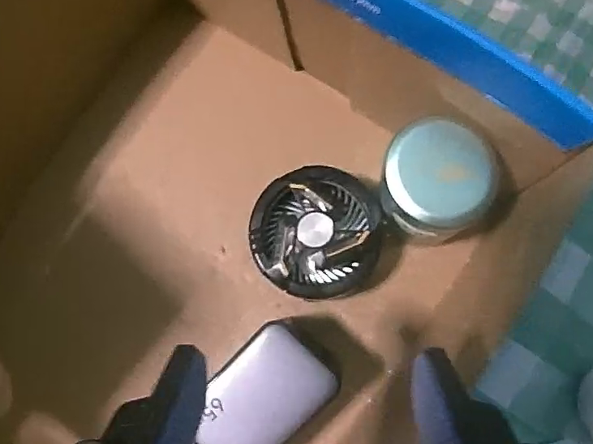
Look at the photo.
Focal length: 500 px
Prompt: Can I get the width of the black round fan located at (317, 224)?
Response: 5.7 cm

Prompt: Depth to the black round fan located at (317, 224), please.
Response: 21.3 cm

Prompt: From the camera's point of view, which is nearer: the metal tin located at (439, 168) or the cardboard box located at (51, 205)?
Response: the metal tin

